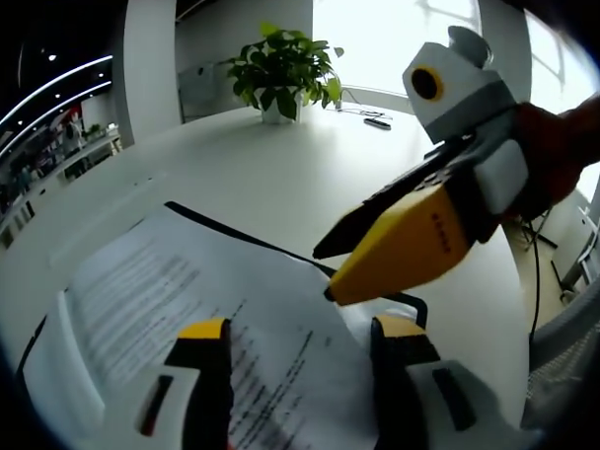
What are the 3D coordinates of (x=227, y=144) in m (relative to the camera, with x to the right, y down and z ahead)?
(-0.171, -0.190, 0.444)

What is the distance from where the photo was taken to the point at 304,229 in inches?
8.05

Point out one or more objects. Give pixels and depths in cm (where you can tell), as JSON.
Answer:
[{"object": "potted plant", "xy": [283, 72]}, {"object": "paper", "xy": [279, 374], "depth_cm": 9.1}]

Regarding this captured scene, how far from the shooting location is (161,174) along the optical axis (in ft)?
1.08

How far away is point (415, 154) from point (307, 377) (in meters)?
0.50

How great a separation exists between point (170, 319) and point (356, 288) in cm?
12.9

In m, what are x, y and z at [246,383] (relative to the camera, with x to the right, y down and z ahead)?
(-0.029, 0.086, 0.086)

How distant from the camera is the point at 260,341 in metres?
0.11

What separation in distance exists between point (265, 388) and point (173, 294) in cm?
9.7

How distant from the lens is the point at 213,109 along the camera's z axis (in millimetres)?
2489

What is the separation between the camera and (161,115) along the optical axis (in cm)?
192.5

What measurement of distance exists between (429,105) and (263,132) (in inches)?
19.17

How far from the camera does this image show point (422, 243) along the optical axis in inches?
1.97

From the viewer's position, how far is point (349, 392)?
3.15 inches

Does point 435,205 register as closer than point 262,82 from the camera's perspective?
Yes

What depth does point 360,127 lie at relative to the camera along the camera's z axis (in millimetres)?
606

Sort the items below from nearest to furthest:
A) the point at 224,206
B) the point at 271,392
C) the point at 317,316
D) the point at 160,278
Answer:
1. the point at 271,392
2. the point at 317,316
3. the point at 160,278
4. the point at 224,206

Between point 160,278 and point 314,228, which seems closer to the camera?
point 160,278
